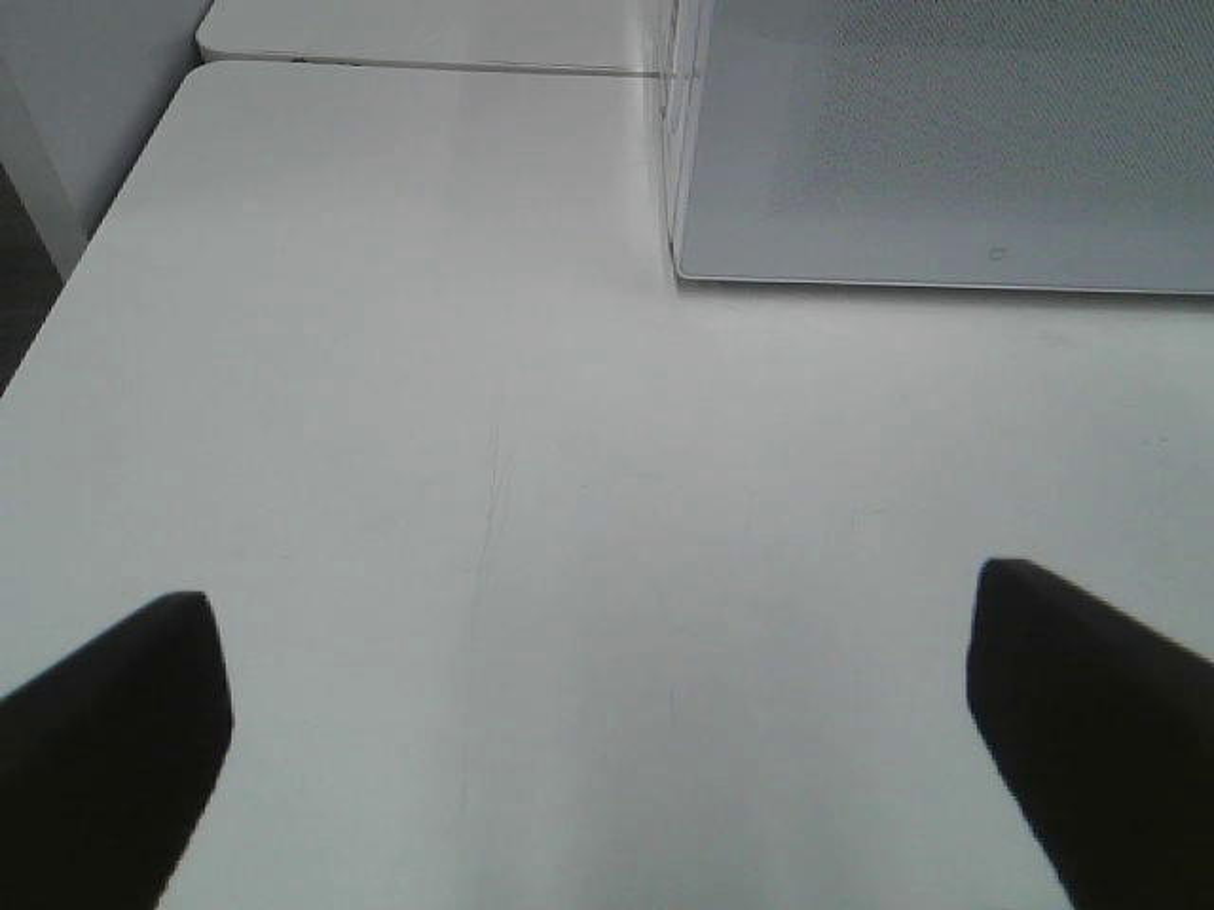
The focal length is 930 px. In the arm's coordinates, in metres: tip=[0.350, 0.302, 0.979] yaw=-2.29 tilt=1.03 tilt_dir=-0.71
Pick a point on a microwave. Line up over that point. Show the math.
Microwave: at (962, 143)
Going straight down, the gripper lands: below the image
Gap right in the image ≈ 0.183 m
Gap up in the image ≈ 0.352 m
Image right, in the arm's axes = (cos(yaw), sin(yaw)) = (cos(-2.29), sin(-2.29)) = (-0.659, -0.752)
Image up, in the arm's axes = (-sin(yaw), cos(yaw)) = (0.752, -0.659)
Move = gap right × image right + gap up × image up = 0.183 × (-0.659, -0.752) + 0.352 × (0.752, -0.659) = (0.144, -0.370) m
Target = tip + move = (0.350, 0.302) + (0.144, -0.370) = (0.494, -0.068) m
Distance to move = √(0.144² + (-0.370)²) = 0.397 m
Lined up before moving (within 0.02 m)? 0.397 ≥ 0.02, so no
